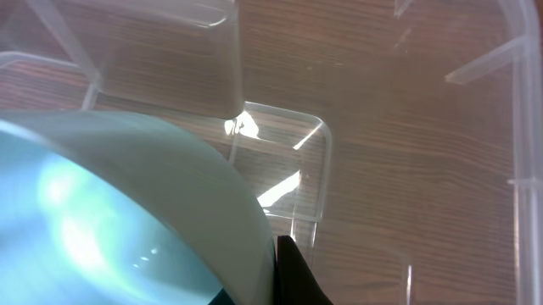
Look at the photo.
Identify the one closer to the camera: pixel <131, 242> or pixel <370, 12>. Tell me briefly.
Between pixel <131, 242> and pixel <370, 12>, the one that comes first in depth is pixel <131, 242>.

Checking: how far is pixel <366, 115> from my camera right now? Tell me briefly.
Pixel <366, 115> appears at a camera distance of 222 mm.

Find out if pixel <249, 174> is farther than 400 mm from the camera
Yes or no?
no

